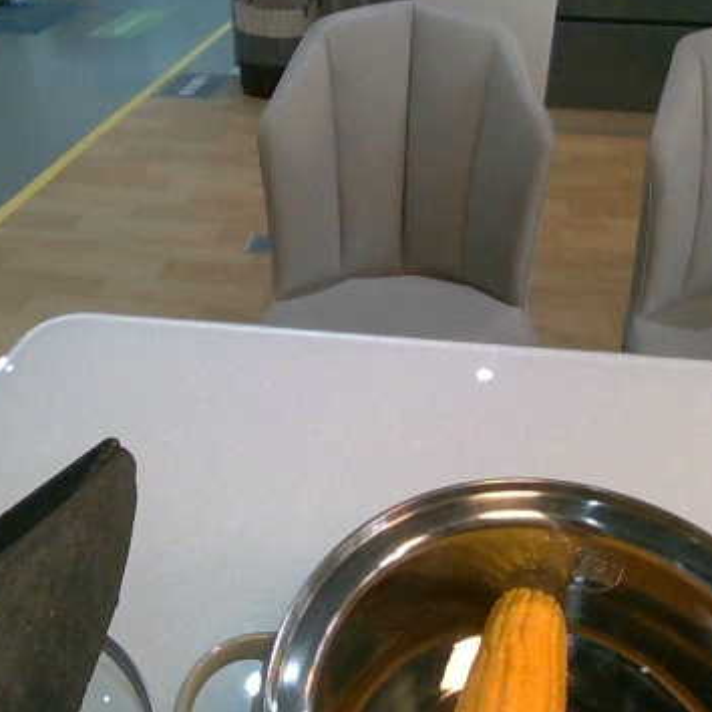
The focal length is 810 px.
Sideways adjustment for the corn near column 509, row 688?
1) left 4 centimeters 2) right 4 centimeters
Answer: 2
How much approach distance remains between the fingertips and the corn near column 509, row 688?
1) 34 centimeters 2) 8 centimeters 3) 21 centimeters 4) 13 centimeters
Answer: 4
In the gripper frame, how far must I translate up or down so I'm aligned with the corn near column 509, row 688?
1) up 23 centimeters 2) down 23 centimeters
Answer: 2
